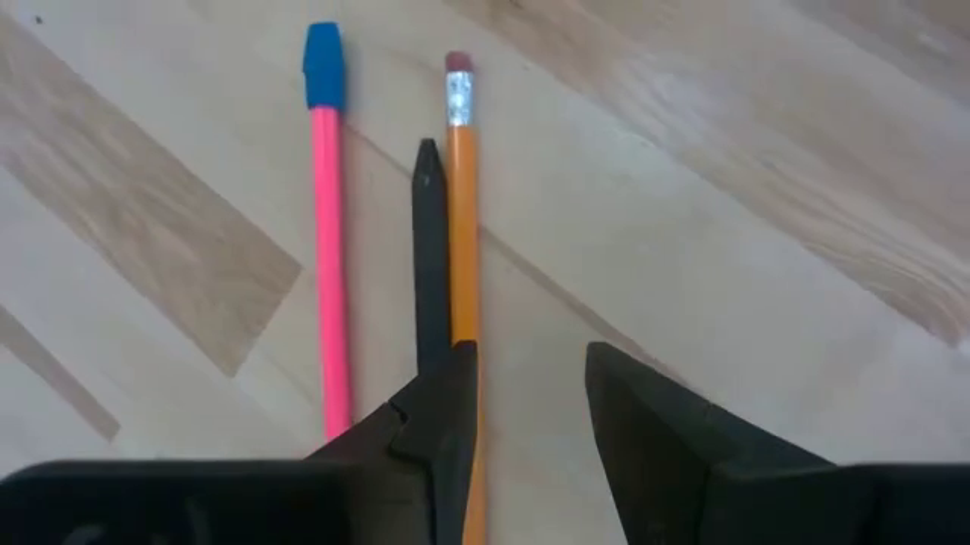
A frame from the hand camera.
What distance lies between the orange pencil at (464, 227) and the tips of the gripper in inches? 2 in
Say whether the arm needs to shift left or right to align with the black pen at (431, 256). Left
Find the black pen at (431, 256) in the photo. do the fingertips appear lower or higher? Lower
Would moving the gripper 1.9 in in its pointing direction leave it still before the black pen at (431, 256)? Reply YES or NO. NO
